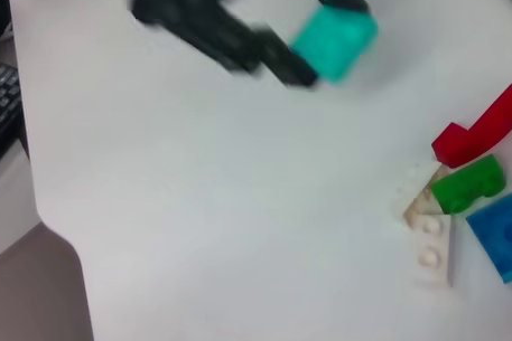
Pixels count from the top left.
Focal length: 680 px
The actual length of the green block @ (481, 178) is close to 3 cm.
In this image, the depth of the green block @ (481, 178) is roughly 31 cm.
